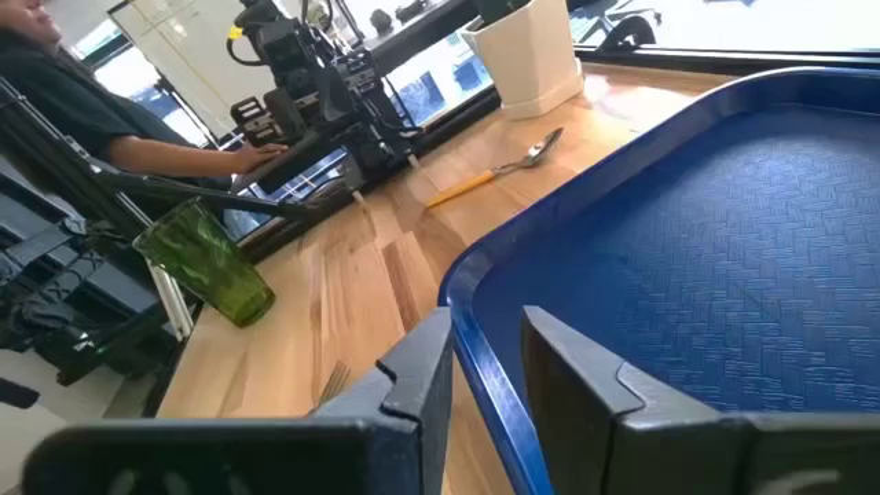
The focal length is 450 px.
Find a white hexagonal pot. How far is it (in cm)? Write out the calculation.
Position in the image: (524, 48)
Endpoints: (489, 72), (572, 46)
Span in the image = √((572 - 489)² + (72 - 46)²) = 87 px
Real span ≈ 11.3 cm
Distance = focal length × real span / span in the image = 450 × 11.3 / 87 = 58.4 cm
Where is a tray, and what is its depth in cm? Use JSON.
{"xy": [697, 253], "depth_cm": 29.9}
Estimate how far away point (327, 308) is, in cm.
50.3
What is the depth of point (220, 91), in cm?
292.1
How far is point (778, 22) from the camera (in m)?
0.501
